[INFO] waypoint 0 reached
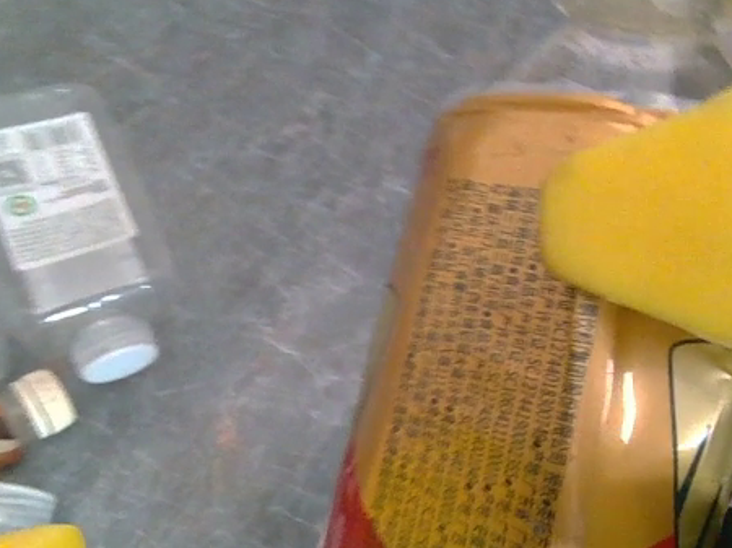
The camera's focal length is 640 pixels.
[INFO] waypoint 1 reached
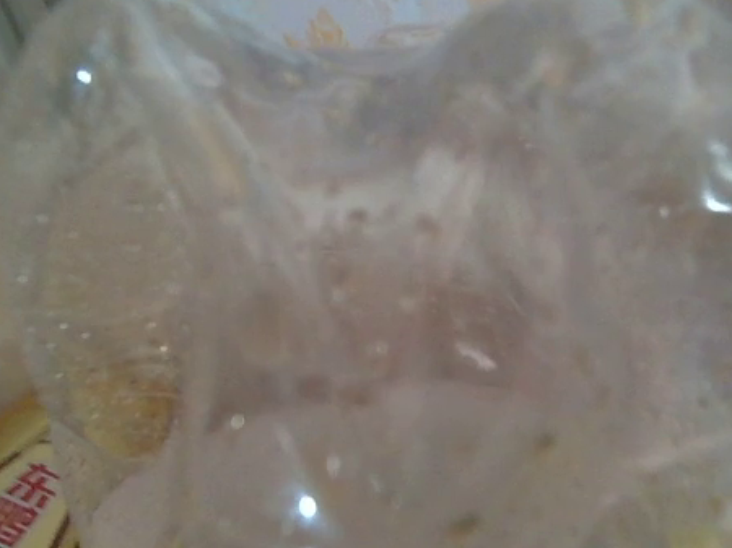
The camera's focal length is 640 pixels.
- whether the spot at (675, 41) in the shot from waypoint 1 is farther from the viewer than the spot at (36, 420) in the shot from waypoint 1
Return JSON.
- {"value": false}
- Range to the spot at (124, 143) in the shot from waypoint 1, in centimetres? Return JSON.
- {"value_cm": 22.8}
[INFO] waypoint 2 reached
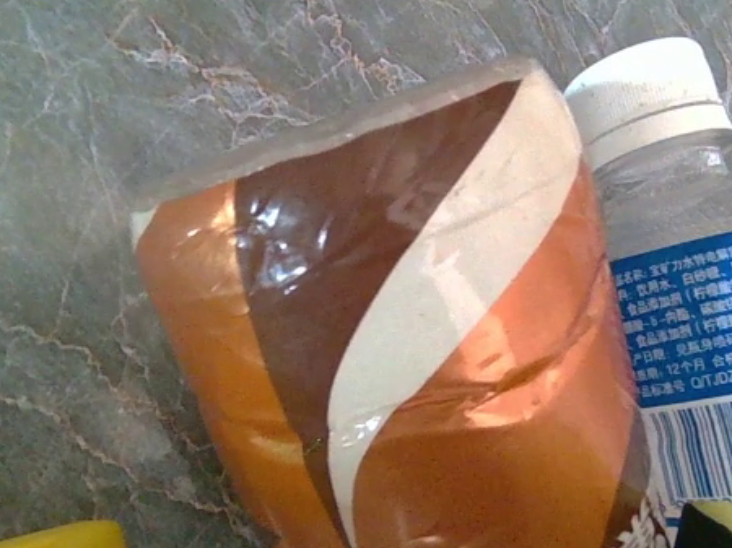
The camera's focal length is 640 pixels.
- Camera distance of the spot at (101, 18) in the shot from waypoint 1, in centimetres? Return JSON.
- {"value_cm": 29.3}
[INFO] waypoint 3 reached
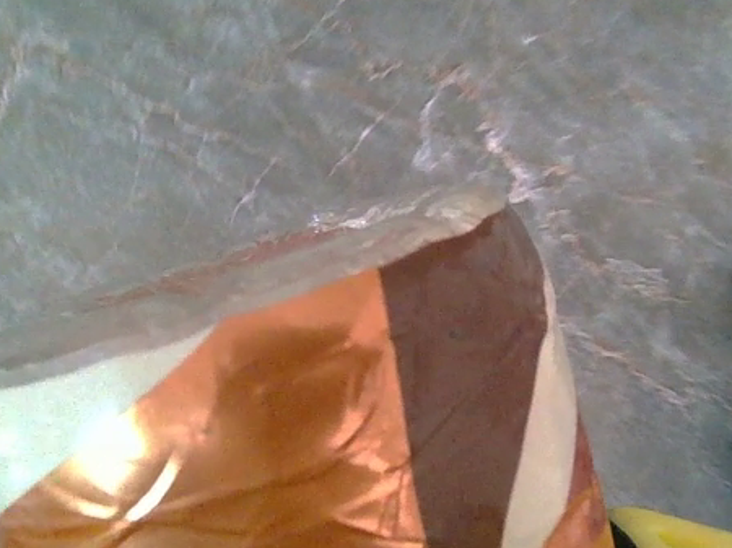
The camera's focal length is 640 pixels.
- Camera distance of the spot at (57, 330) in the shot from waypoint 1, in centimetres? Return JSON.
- {"value_cm": 22.7}
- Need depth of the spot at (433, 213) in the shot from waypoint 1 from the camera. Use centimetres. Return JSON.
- {"value_cm": 21.5}
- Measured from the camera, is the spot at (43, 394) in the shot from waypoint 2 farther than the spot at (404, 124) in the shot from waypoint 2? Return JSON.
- {"value": true}
